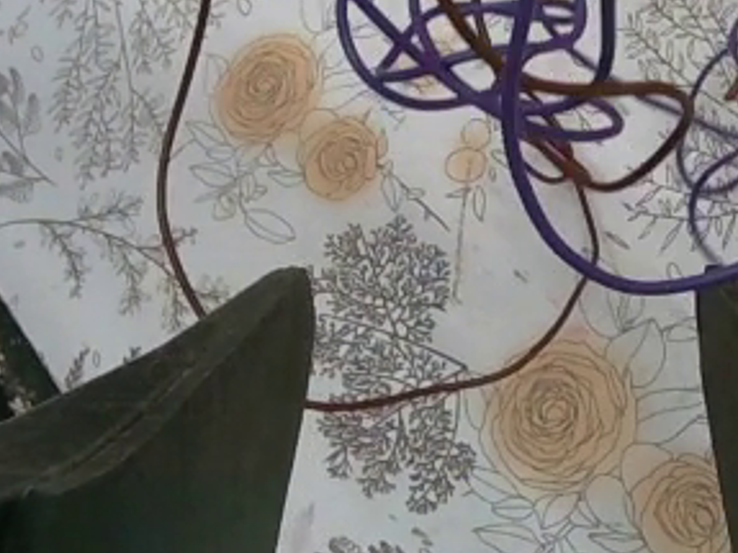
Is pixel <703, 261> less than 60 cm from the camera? yes
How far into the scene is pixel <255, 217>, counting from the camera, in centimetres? 32.4
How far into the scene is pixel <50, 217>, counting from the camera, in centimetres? 36.4
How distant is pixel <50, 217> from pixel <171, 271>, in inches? 2.3
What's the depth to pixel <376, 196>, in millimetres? 306
